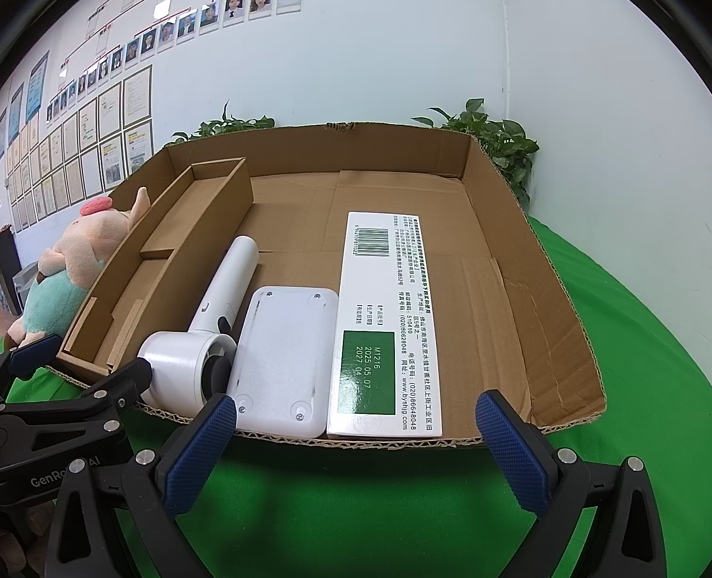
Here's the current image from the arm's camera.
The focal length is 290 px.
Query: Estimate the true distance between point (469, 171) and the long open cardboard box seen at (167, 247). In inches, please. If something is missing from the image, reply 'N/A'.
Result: 13.8
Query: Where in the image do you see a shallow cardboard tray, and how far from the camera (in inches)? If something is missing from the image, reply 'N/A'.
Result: (533, 313), 7.2 in
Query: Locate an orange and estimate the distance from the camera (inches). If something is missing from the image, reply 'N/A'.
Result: N/A
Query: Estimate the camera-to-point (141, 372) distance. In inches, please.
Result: 4.6
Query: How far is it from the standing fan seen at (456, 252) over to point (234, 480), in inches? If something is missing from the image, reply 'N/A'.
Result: N/A
